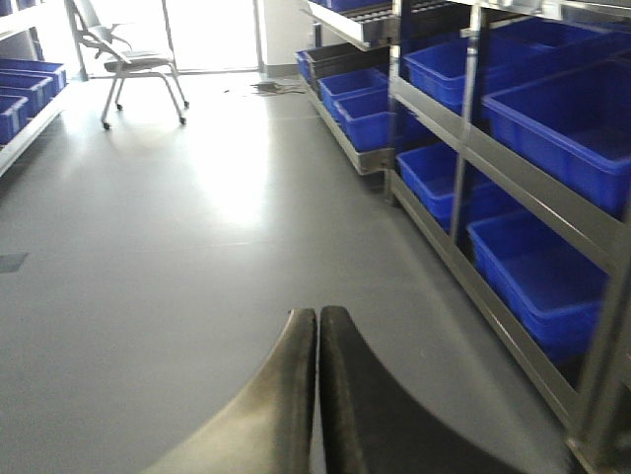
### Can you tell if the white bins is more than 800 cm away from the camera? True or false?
no white bins visible

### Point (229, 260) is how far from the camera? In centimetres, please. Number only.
192

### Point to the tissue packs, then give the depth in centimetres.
not in the image

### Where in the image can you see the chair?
(133, 60)

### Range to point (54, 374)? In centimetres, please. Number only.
142

